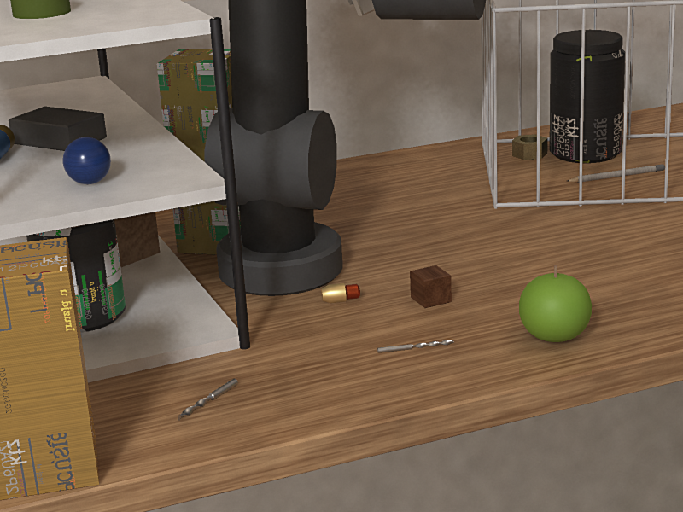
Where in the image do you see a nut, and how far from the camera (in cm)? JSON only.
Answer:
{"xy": [528, 147], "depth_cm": 154.1}

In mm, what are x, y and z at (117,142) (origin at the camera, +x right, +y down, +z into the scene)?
(-210, -106, 1173)

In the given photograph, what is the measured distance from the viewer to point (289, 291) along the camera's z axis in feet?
3.907

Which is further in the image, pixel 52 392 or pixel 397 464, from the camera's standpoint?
pixel 397 464

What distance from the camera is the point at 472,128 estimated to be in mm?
1765

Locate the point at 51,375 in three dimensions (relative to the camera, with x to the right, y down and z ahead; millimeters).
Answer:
(-199, 82, 858)

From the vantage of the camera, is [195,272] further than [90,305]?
Yes

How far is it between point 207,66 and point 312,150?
154 millimetres

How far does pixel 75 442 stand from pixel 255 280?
34.4 cm

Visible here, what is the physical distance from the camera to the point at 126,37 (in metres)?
0.965

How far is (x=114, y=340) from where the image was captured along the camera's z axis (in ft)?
3.588

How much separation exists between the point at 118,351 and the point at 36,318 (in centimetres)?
23.7

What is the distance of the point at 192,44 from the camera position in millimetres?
1581

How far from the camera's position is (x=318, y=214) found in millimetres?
1402

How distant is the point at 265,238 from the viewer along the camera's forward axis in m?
1.198

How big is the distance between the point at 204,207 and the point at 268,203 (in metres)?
0.123

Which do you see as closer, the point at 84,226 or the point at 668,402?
the point at 84,226

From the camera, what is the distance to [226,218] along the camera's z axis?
4.212 ft

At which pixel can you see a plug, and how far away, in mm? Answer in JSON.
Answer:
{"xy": [340, 293], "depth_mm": 1163}
